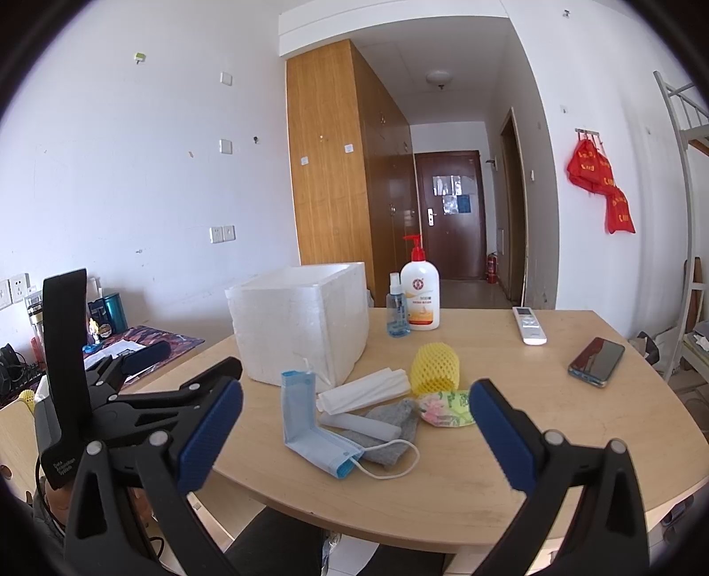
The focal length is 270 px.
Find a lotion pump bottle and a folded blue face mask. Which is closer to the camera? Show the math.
Lotion pump bottle: at (419, 293), depth ≈ 54.1 cm
Folded blue face mask: at (310, 434), depth ≈ 28.6 cm
Depths: 28.6 < 54.1
Closer: folded blue face mask
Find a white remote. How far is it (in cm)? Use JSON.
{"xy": [529, 326], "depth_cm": 46.6}
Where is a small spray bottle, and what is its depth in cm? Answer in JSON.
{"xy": [398, 313], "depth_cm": 54.0}
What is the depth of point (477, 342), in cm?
47.6
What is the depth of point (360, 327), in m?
0.468
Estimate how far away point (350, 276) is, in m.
0.418
